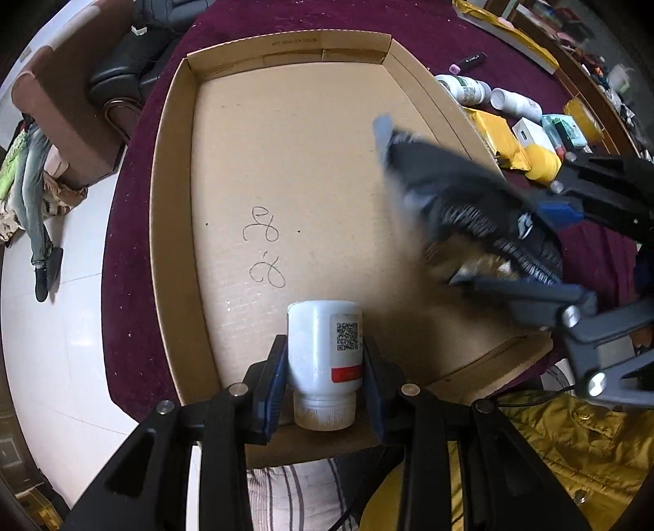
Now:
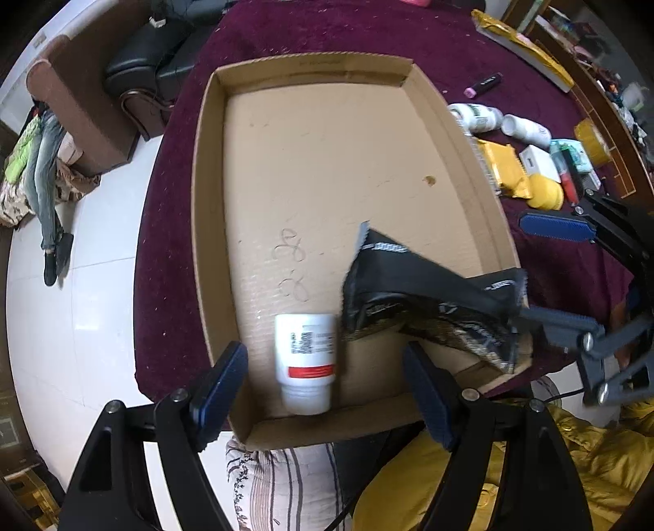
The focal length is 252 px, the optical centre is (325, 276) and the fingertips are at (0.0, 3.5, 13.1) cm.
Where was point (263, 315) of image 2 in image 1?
[233, 306]
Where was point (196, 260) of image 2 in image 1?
[152, 246]
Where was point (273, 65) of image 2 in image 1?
[245, 46]
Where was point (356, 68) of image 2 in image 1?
[333, 46]
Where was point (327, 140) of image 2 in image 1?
[302, 116]
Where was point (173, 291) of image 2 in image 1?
[139, 286]
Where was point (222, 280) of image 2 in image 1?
[187, 268]
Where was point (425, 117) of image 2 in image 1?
[408, 91]
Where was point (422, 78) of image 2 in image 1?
[402, 52]
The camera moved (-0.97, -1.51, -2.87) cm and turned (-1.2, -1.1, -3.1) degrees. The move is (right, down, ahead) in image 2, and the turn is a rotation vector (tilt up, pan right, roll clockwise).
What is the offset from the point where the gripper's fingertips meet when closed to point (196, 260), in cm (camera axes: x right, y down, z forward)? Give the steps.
Match in image 1: (152, 246)
Lens distortion: too large to triangulate
Depth by eye ≈ 14.0 cm
Right of the camera ≈ -7.9 cm
Down from the camera ≈ -1.0 cm
Offset = (right, down, depth) - fingertips = (-7.9, -1.0, 14.0) - (0.0, 3.5, 13.1) = (-7.9, -4.5, 0.9) cm
If I closed now, would that point be between the fingertips? no
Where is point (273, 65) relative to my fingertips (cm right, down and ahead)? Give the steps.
Match in image 1: (245, 46)
Lens distortion: too large to triangulate
Depth by eye ≈ 18.8 cm
Right of the camera ≈ -5.4 cm
Down from the camera ≈ -21.9 cm
Offset = (right, down, depth) - fingertips = (-5.4, -21.9, 18.8) - (0.0, 3.5, 13.1) = (-5.4, -25.4, 5.7) cm
If I closed now, would that point be between the fingertips? no
